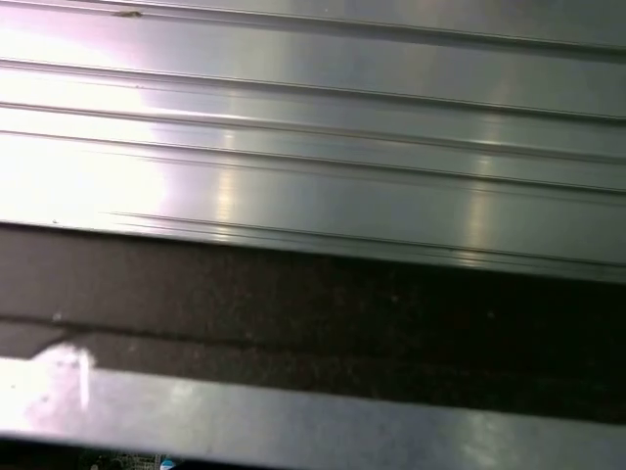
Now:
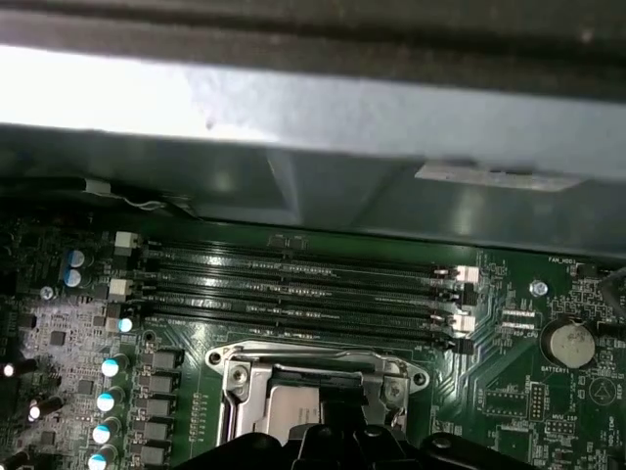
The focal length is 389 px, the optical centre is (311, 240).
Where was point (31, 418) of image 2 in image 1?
out of view
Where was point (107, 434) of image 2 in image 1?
out of view
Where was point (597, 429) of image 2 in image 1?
out of view
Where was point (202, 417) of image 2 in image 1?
out of view
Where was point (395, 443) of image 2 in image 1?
out of view
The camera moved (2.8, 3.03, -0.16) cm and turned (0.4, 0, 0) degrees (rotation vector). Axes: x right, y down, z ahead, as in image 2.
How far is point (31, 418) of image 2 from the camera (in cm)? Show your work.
Same point in image 1: out of view, so can't triangulate
Estimated depth ≈ 17.4 cm
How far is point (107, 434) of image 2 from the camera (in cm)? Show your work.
Same point in image 1: out of view, so can't triangulate
Estimated depth ≈ 16.8 cm
